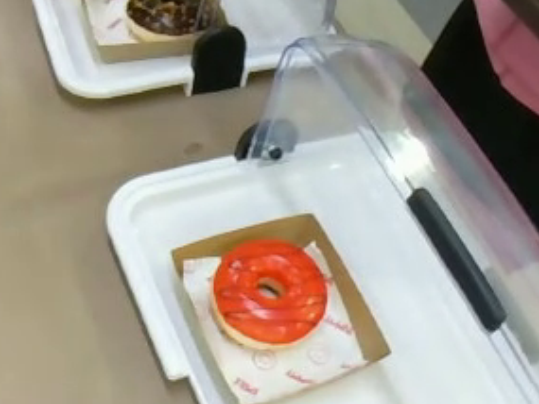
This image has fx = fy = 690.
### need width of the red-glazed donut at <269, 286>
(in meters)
Maybe 0.088 m.

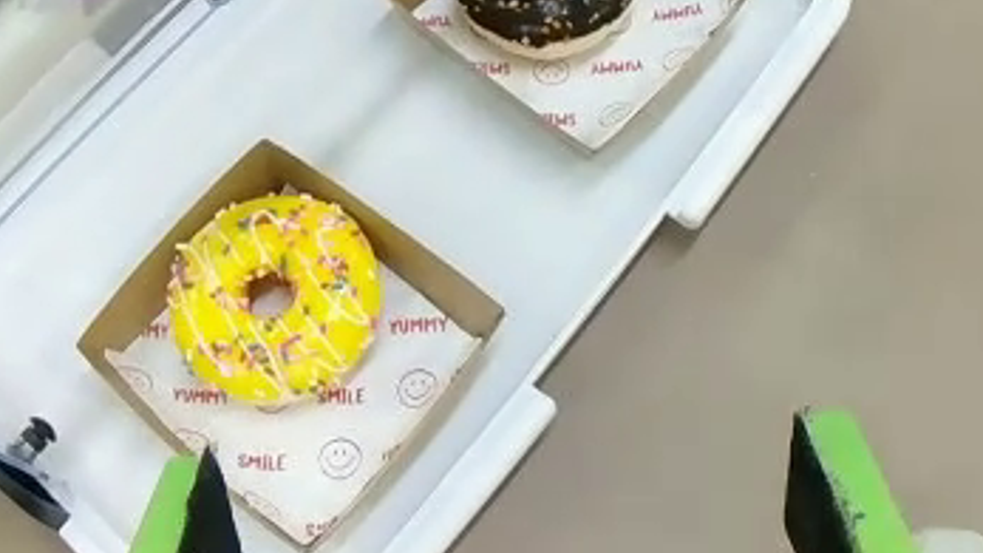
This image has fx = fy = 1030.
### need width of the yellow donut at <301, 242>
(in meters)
Maybe 0.091 m.

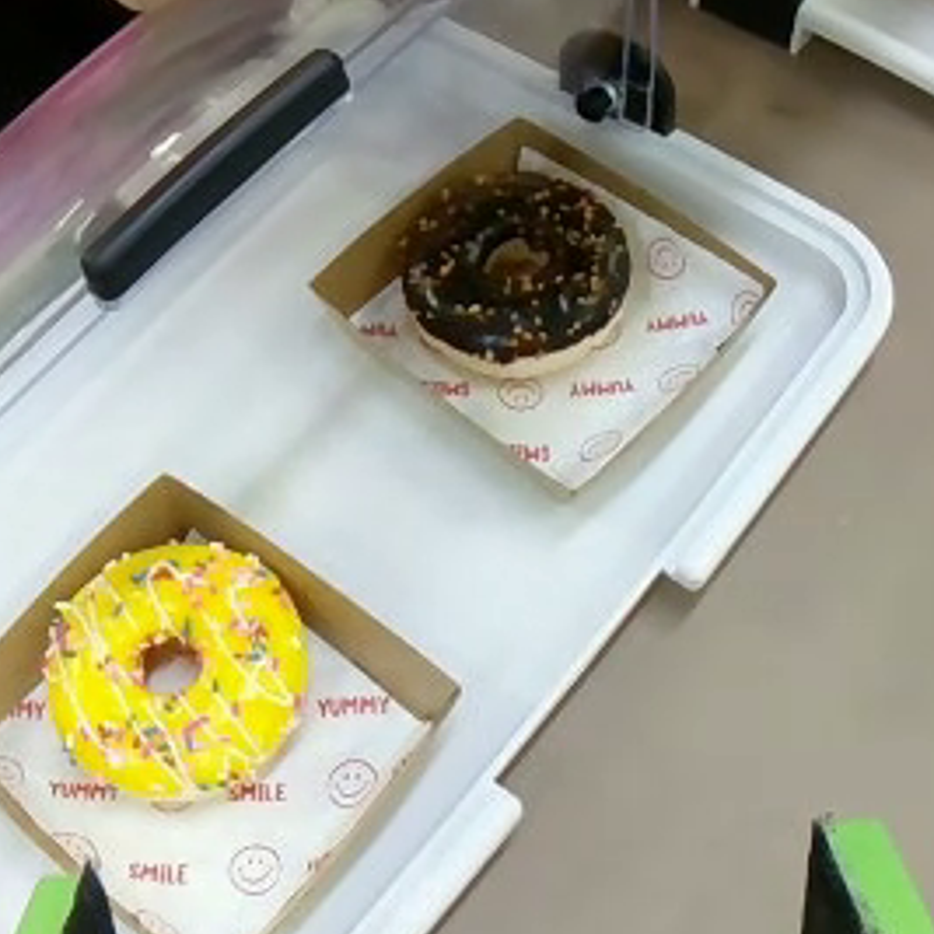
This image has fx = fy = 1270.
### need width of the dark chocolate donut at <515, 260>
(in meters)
Maybe 0.090 m.

